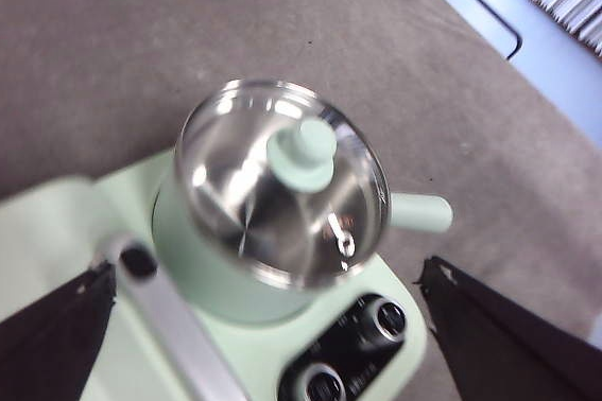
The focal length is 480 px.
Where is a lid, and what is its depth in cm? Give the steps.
Location: (284, 181)
Edges: (202, 104), (362, 264)
Size in the image = √((362 - 202)² + (264 - 104)²) = 226 px
True size ≈ 15.3 cm
Depth = focal length · true size / size in the image = 480 · 15.3 / 226 = 32.5 cm
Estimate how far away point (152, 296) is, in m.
0.269
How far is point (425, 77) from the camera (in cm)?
72.4
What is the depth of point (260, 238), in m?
0.299
